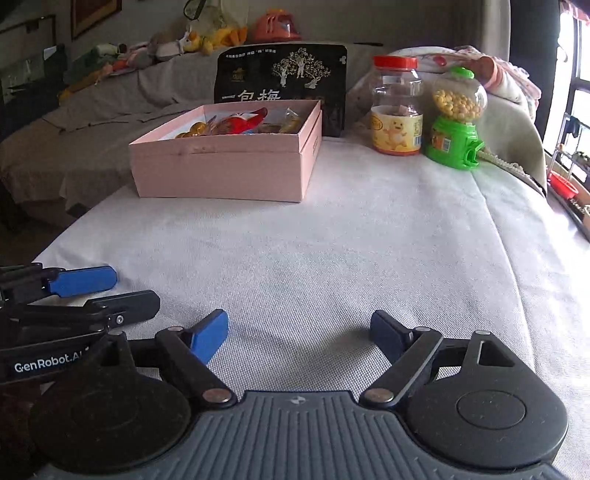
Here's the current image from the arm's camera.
depth at the yellow label at pixel column 396, row 132 (metres): 0.345
depth at pixel column 263, row 141 (metres): 0.229
depth at pixel column 199, row 176 (metres): 0.258
depth at pixel column 457, row 232 (metres): 0.221
depth at pixel column 343, row 94 (metres): 0.391
